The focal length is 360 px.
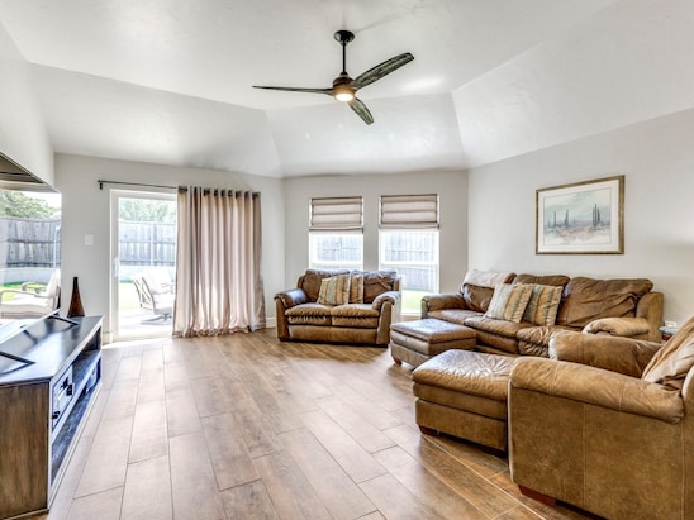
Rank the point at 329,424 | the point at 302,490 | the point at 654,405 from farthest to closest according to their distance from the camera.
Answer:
the point at 329,424 → the point at 302,490 → the point at 654,405

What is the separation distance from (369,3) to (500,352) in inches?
125

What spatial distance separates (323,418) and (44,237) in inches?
92.9

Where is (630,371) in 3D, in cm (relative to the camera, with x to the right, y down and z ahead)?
(156, 61, 191)

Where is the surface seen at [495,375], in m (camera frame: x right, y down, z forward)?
(0.90, 0.69, 2.12)

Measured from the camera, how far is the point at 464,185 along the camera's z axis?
523 cm

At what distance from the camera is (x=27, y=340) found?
2.49 meters

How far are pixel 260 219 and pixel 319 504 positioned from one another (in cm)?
439

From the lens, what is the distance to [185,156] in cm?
498

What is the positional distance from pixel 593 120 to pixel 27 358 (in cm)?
495

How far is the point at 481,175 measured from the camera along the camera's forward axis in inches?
197

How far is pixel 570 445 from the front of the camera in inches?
60.4

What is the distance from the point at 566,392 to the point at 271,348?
3.46 metres

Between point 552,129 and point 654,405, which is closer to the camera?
point 654,405

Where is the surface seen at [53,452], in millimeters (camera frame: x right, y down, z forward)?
(-1546, 1019, 1983)

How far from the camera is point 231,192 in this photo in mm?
5305

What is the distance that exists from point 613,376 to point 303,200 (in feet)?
16.1

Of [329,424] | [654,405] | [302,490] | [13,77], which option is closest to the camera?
[654,405]

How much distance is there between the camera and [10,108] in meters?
3.02

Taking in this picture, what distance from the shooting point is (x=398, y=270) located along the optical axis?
5585mm

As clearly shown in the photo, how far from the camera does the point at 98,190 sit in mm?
4670

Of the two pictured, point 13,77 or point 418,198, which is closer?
point 13,77

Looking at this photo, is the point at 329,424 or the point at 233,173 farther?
the point at 233,173
